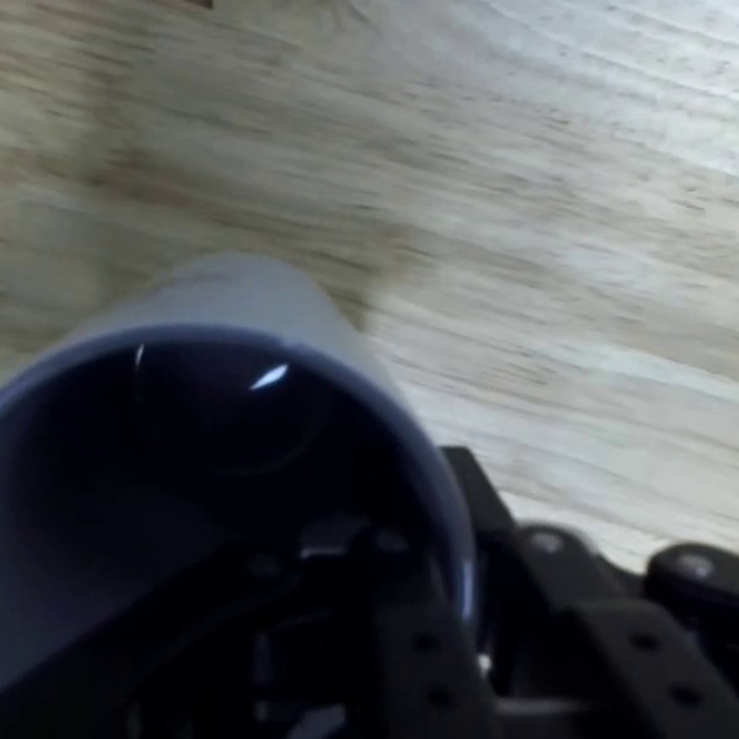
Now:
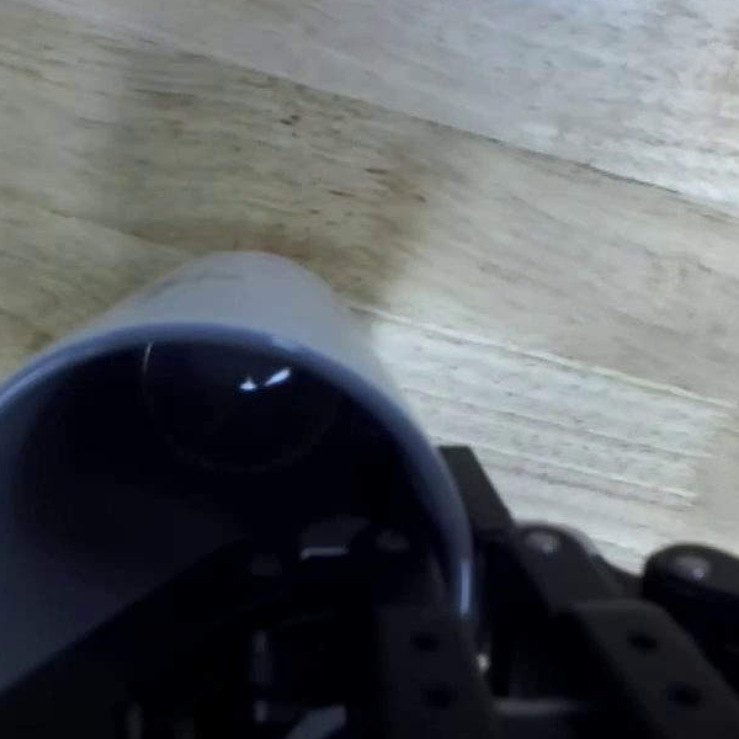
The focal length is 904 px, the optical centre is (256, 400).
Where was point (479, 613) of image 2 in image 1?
on the gripper
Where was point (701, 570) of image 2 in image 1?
on the gripper
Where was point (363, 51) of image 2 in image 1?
out of view
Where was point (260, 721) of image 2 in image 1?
on the gripper
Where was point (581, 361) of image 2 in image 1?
out of view
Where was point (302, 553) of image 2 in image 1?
on the gripper
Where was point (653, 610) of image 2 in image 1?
on the gripper
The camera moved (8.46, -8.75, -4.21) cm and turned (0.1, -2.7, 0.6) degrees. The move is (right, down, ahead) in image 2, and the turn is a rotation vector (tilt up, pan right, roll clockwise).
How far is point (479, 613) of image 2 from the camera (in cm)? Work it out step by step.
Same point in image 1: it moves with the camera, so can't triangulate
Depth by eye ≈ 13.7 cm
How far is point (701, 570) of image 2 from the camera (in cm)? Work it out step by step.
Same point in image 1: it moves with the camera, so can't triangulate
Depth by eye ≈ 11.8 cm
